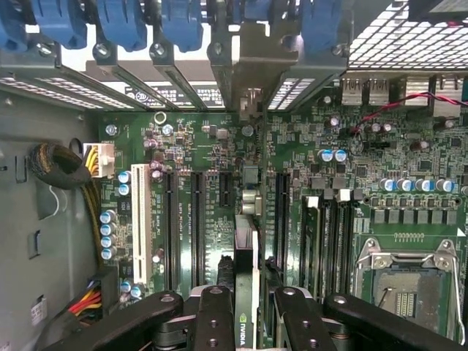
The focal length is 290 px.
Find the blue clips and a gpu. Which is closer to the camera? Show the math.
Blue clips: at (121, 25), depth ≈ 8.7 cm
Gpu: at (245, 293), depth ≈ 12.8 cm
Depths: 8.7 < 12.8
Closer to the camera: blue clips
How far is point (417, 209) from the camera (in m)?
0.210
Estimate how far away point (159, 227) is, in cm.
21.6
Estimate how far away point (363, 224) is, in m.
0.212
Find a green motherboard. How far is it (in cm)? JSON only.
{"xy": [205, 158], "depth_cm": 21.2}
